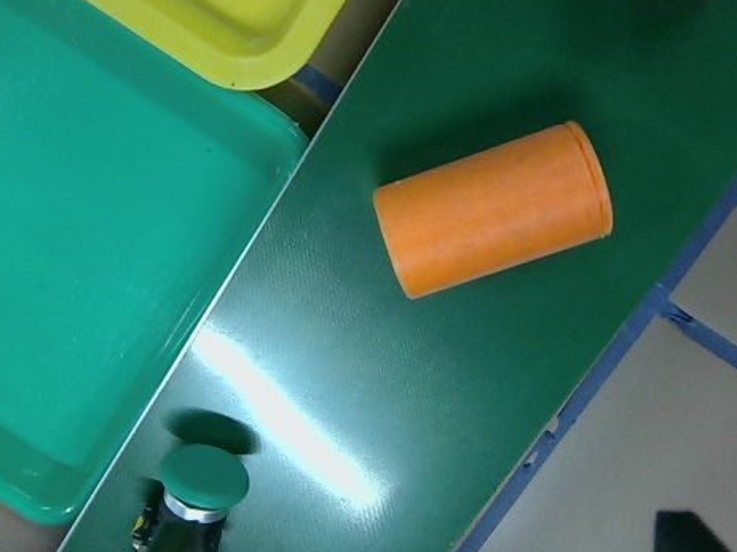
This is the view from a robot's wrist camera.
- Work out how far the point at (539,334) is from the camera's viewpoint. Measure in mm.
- 313 mm
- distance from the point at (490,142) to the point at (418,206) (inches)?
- 2.1 in
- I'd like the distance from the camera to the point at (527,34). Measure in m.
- 0.288 m
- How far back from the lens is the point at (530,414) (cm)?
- 32.0 cm
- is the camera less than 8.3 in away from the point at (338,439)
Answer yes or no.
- No
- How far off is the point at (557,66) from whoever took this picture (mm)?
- 290 mm
